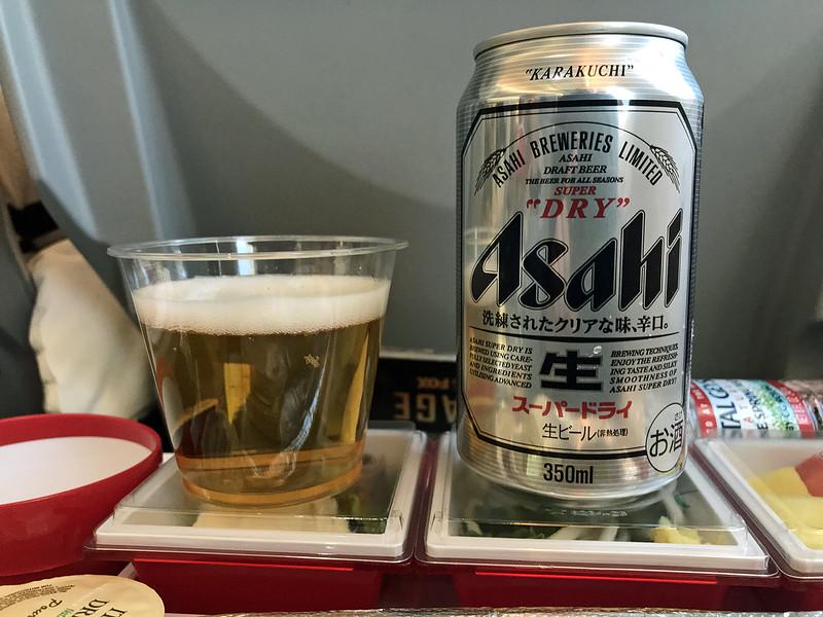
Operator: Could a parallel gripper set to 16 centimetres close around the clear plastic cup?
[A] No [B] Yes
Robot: [B]
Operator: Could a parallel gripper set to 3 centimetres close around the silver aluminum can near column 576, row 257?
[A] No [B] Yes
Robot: [A]
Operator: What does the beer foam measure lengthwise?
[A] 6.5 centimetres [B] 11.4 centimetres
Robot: [A]
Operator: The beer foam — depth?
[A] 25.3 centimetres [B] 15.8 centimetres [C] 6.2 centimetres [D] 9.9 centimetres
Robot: [A]
